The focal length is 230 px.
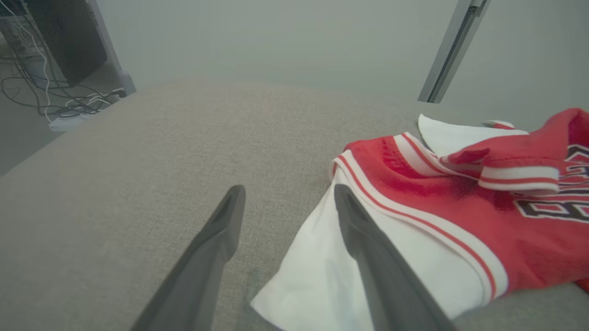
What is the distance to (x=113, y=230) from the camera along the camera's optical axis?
0.17m

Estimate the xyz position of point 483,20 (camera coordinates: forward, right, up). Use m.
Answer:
(0.518, 0.456, 0.337)

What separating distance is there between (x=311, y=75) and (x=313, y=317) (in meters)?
0.64

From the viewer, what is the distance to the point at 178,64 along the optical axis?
0.70 m

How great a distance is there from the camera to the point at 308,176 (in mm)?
208

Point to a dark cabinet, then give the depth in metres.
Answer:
(64,42), 1.052 metres

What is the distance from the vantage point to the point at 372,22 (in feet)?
1.82

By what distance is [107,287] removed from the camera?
13.9 cm

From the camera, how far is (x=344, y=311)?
116 mm

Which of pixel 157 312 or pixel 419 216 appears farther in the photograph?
pixel 419 216

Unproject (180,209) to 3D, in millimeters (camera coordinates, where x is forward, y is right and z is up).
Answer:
(180, -88, -38)

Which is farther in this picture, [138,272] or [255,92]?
[255,92]

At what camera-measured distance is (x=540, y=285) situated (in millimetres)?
130

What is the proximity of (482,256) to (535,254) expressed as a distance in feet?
0.11

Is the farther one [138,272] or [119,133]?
[119,133]

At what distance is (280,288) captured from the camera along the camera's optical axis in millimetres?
129

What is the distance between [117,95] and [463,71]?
1336 millimetres

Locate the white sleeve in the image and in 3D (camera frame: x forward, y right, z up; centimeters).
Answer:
(322,276), at (12.8, 1.7, -6.5)

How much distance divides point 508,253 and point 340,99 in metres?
0.28
